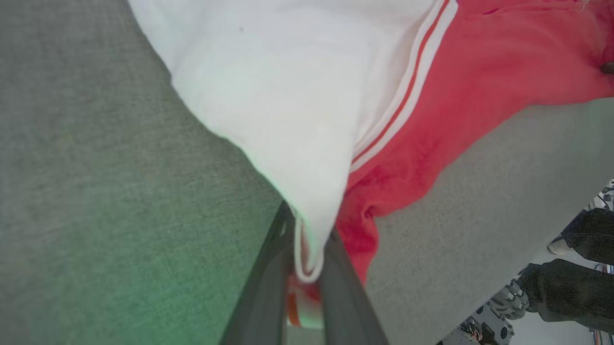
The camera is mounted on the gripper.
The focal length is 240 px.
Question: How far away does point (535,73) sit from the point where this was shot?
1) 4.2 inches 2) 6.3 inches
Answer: 2) 6.3 inches

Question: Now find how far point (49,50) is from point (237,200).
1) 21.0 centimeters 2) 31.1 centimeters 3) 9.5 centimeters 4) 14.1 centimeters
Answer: 3) 9.5 centimeters

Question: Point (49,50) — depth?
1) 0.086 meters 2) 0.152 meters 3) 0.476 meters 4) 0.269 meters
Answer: 1) 0.086 meters

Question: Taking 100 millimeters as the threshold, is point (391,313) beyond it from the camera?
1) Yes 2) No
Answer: 1) Yes

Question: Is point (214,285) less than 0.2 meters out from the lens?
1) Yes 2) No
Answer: 1) Yes

